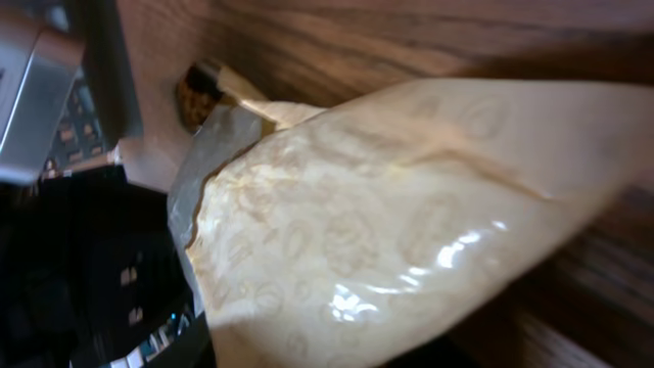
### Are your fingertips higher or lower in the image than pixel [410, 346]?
The fingertips are higher in the image.

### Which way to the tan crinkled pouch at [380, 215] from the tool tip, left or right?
Hmm, right.

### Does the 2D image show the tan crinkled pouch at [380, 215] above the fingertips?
Yes.

